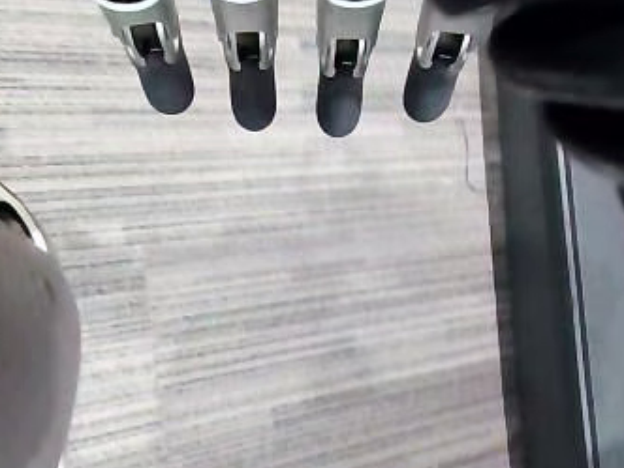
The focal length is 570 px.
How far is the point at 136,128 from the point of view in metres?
0.580

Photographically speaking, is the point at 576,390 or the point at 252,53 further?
the point at 576,390

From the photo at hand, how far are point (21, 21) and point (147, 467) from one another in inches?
17.44

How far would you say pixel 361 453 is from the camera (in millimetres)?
681

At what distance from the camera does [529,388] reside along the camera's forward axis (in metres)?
0.751

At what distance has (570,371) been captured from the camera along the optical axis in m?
0.679

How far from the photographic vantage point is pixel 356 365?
681 millimetres

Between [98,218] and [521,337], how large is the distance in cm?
54.3

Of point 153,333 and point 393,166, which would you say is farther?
point 393,166

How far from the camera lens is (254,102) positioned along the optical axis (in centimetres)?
16.2

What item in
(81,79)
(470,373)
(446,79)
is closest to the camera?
(446,79)

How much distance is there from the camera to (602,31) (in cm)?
6.6

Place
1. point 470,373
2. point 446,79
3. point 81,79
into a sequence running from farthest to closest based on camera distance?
point 470,373
point 81,79
point 446,79

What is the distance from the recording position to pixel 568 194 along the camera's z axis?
664mm

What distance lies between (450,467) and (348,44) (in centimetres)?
70.5

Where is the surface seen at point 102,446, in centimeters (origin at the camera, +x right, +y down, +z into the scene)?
(-20.5, 20.9, 55.9)

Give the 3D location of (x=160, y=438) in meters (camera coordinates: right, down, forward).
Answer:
(-0.154, 0.210, 0.582)

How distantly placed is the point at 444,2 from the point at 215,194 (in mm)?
543

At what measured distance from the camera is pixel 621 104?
0.070 meters

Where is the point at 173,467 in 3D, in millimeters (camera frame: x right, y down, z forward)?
(-142, 241, 587)

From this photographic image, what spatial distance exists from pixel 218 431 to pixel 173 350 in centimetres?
10.2

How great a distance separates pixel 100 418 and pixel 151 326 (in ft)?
0.329

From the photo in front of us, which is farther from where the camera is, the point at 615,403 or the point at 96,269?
the point at 615,403
